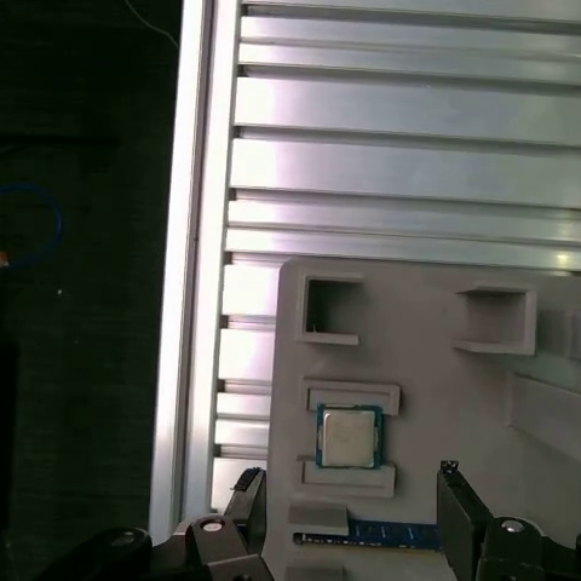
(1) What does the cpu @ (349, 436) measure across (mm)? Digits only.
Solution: 38
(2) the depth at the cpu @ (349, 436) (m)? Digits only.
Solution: 0.273
